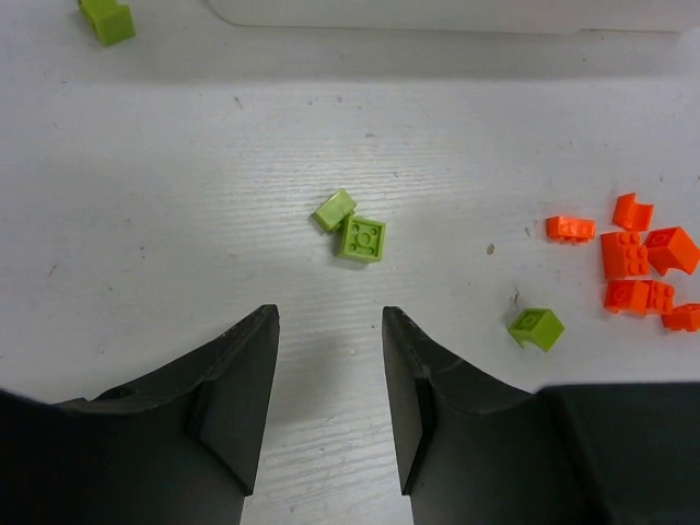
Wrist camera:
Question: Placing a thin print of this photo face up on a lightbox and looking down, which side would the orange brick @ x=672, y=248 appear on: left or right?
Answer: Right.

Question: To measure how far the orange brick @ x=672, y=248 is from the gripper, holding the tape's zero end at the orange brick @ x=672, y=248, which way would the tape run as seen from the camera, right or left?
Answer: Left.

